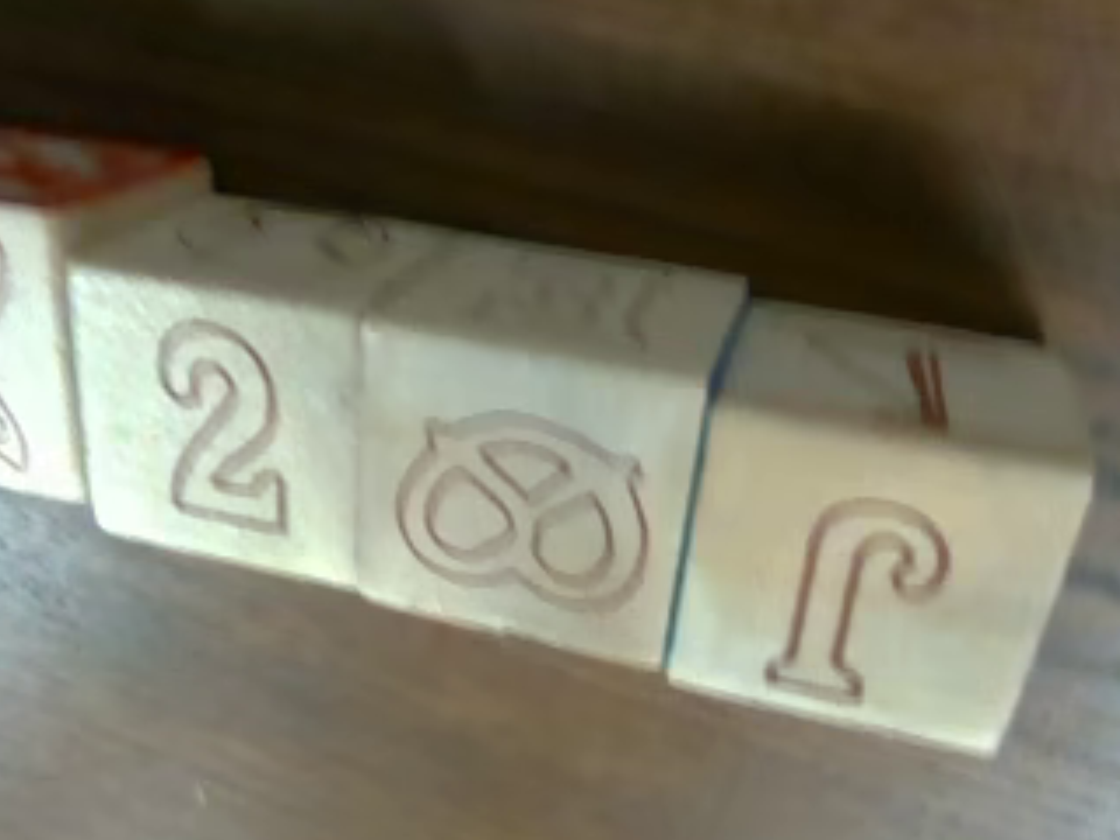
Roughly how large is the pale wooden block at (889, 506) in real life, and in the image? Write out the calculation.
Real span ~ 3.7 cm
Edge pixels: (843, 721), (928, 331)
Span in the image = sqrt((928 - 843)**2 + (721 - 331)**2) = 399 px
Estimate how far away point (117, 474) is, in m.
0.116
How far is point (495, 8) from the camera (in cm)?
11.5
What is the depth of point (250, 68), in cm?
12.5
